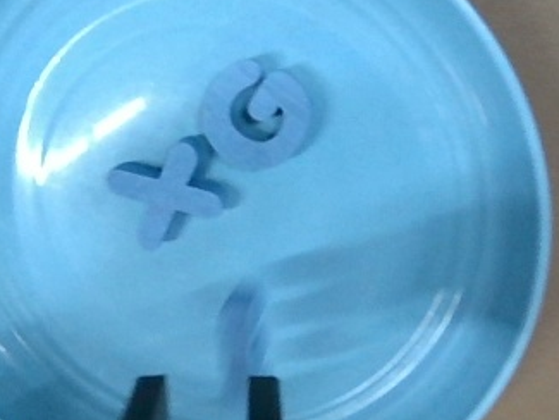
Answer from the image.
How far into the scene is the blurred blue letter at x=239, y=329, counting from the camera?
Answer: 22.0 centimeters.
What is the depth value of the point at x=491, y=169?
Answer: 18.5 centimeters.
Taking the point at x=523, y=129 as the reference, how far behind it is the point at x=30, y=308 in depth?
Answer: 6.1 centimeters.
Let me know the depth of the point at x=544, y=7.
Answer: 18.6 centimeters.
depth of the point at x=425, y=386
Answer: 20.8 centimeters.
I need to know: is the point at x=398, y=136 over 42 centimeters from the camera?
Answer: No.
